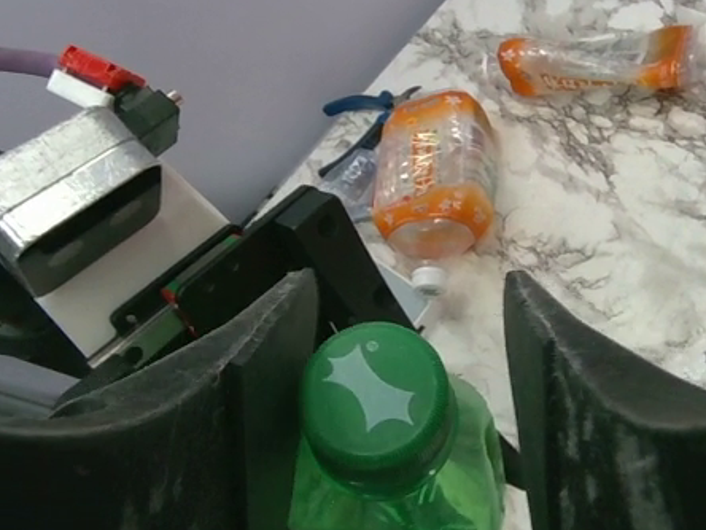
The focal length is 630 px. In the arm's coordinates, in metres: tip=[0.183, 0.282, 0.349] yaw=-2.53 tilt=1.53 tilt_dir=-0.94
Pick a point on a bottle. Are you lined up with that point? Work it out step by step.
Bottle: pixel (434, 193)
Where the gripper would land if lowered vertically: (688, 526)
Gap right in the picture ≈ -0.135 m
Gap up in the picture ≈ 0.264 m
Picture right, in the arm's axes = (cos(yaw), sin(yaw)) = (cos(-2.53), sin(-2.53)) = (-0.819, -0.574)
Picture up, in the arm's axes = (-sin(yaw), cos(yaw)) = (0.574, -0.819)
Move = gap right × picture right + gap up × picture up = -0.135 × (-0.819, -0.574) + 0.264 × (0.574, -0.819) = (0.262, -0.139) m
Goal = tip + move = (0.183, 0.282) + (0.262, -0.139) = (0.445, 0.143) m
Distance to move = √(0.262² + (-0.139)²) = 0.297 m
Lined up (within 0.02 m)? 0.297 ≥ 0.02, so no
